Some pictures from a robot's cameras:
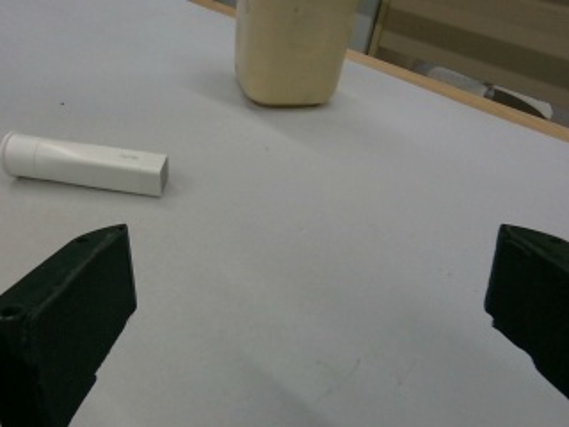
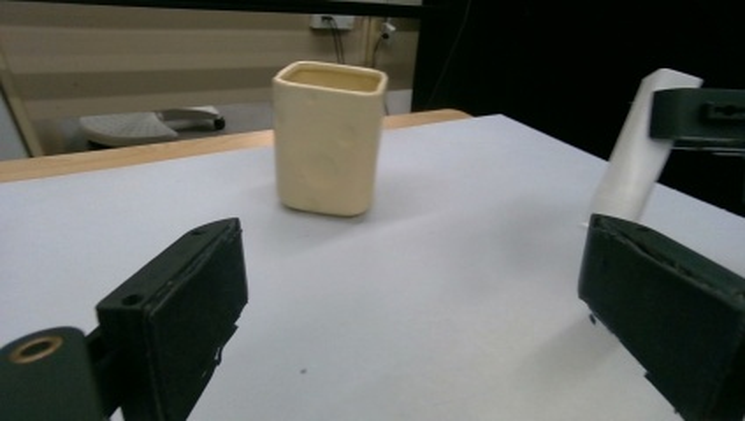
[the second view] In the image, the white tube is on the right.
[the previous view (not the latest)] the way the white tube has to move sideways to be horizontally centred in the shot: right.
